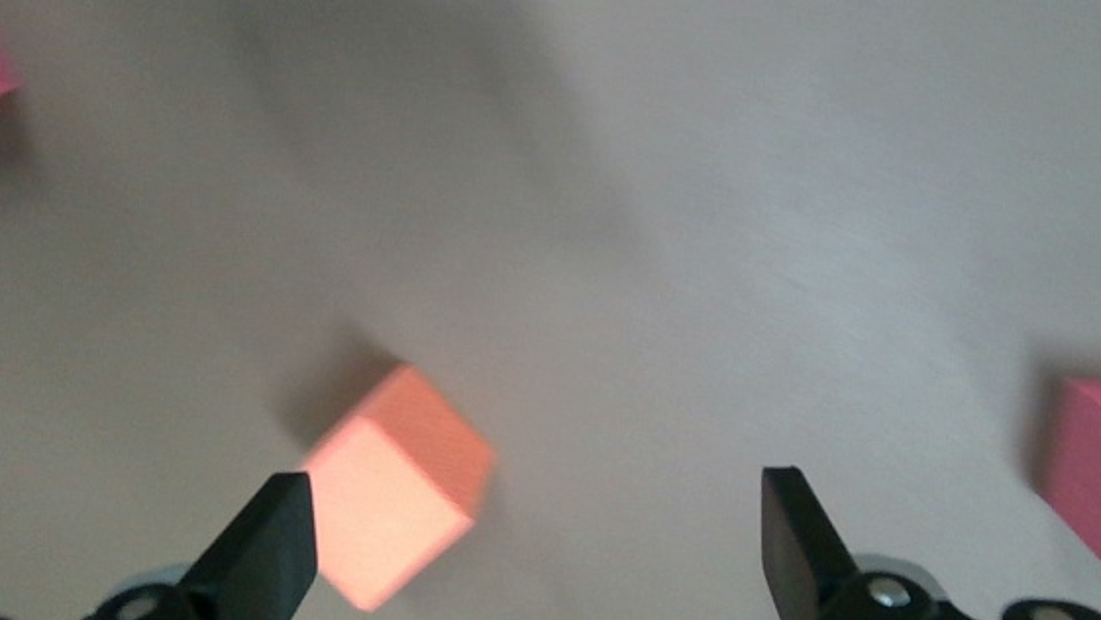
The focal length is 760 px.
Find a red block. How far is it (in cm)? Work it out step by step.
Pixel: (399, 471)
Opposite edges: (332, 432), (443, 549)
Apparent span = √((443 - 332)² + (549 - 432)²) = 161 px
True span ≈ 6.3 cm
Depth = focal length · true span / apparent span = 760 · 6.3 / 161 = 29.7 cm
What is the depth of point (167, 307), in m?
0.35
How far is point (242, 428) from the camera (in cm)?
36.0
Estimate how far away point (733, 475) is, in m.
0.35
